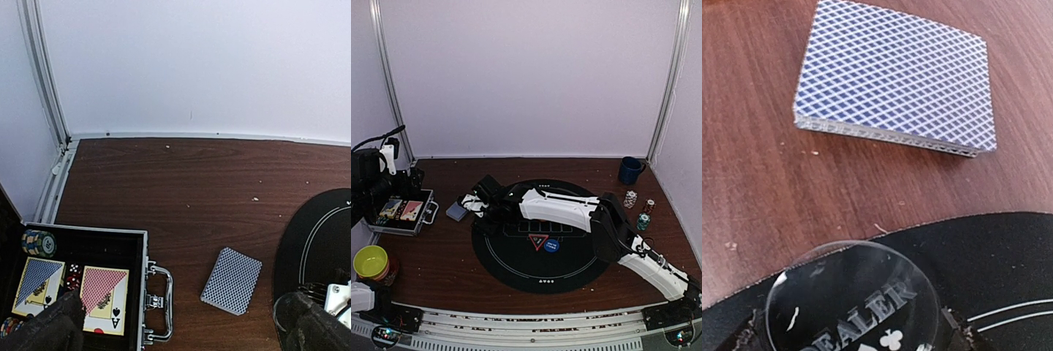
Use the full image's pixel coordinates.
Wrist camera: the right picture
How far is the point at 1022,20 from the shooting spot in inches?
7.18

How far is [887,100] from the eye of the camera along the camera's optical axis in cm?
11.1

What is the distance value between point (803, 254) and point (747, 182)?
1.39 inches

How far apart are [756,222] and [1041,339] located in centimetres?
15.0

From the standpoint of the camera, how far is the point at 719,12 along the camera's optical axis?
119 mm

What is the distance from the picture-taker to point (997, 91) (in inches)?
5.95

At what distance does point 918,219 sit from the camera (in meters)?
0.12

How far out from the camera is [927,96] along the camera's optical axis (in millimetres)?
117

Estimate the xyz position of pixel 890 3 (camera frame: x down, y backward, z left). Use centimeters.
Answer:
(-9.8, -14.8, -0.9)

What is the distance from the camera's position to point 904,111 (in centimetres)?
11.2

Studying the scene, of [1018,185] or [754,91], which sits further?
[1018,185]

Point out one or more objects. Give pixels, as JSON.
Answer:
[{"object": "clear dealer button", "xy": [850, 313]}]

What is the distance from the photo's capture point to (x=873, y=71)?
4.46 inches

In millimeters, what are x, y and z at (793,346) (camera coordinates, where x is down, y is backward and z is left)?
(61, -89, 29)

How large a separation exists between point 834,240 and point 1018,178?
98mm

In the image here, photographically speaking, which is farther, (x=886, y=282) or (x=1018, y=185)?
(x=1018, y=185)

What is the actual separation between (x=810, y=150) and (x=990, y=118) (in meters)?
0.08

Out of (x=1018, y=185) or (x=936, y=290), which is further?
(x=1018, y=185)
